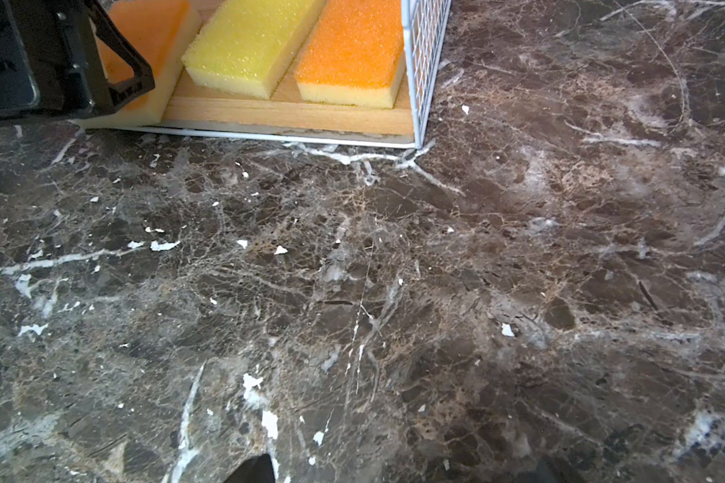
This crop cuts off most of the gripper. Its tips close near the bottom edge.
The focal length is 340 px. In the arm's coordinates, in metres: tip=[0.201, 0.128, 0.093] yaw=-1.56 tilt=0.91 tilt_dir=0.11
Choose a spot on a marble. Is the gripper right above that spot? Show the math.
Marble: at (188, 305)
Where the gripper would land: (419, 465)
Error right in the image ≈ -0.145 m
Error up in the image ≈ 0.088 m
Image right, in the arm's axes = (cos(yaw), sin(yaw)) = (cos(-1.56), sin(-1.56)) = (0.011, -1.000)
Image up, in the arm's axes = (-sin(yaw), cos(yaw)) = (1.000, 0.011)
Move = error right · image right + error up · image up = -0.145 · (0.011, -1.000) + 0.088 · (1.000, 0.011) = (0.086, 0.146) m
Target = tip + move = (0.201, 0.128) + (0.086, 0.146) = (0.287, 0.274) m
Distance to move = √(0.086² + 0.146²) = 0.169 m
Lined up (within 0.02 m)? 0.169 ≥ 0.02, so no
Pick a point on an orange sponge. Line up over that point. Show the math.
Orange sponge: at (351, 64)
Where the gripper would land: (419, 465)
Error right in the image ≈ -0.035 m
Error up in the image ≈ 0.234 m
Image right, in the arm's axes = (cos(yaw), sin(yaw)) = (cos(-1.56), sin(-1.56)) = (0.011, -1.000)
Image up, in the arm's axes = (-sin(yaw), cos(yaw)) = (1.000, 0.011)
Move = error right · image right + error up · image up = -0.035 · (0.011, -1.000) + 0.234 · (1.000, 0.011) = (0.234, 0.038) m
Target = tip + move = (0.201, 0.128) + (0.234, 0.038) = (0.435, 0.166) m
Distance to move = √(0.234² + 0.038²) = 0.237 m
Lined up before the move (within 0.02 m)? 0.237 ≥ 0.02, so no
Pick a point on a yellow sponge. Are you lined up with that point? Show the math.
Yellow sponge: at (239, 56)
Where the gripper would land: (419, 465)
Error right in the image ≈ -0.121 m
Error up in the image ≈ 0.255 m
Image right, in the arm's axes = (cos(yaw), sin(yaw)) = (cos(-1.56), sin(-1.56)) = (0.011, -1.000)
Image up, in the arm's axes = (-sin(yaw), cos(yaw)) = (1.000, 0.011)
Move = error right · image right + error up · image up = -0.121 · (0.011, -1.000) + 0.255 · (1.000, 0.011) = (0.254, 0.124) m
Target = tip + move = (0.201, 0.128) + (0.254, 0.124) = (0.455, 0.252) m
Distance to move = √(0.254² + 0.124²) = 0.283 m
Lined up (within 0.02 m)? 0.283 ≥ 0.02, so no
